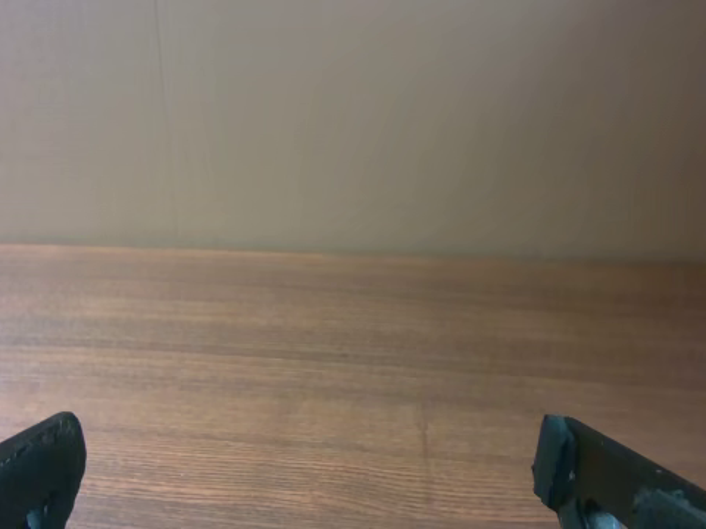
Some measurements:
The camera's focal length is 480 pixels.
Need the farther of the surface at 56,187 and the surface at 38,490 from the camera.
surface at 56,187

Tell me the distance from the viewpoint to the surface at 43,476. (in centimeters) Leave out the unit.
7.7

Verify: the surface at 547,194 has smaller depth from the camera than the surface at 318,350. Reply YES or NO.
NO

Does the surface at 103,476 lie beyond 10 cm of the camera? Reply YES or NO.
YES

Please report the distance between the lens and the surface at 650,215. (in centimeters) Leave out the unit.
63.8

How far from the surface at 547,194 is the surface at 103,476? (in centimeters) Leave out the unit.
57.1

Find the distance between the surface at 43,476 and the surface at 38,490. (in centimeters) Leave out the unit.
0.2

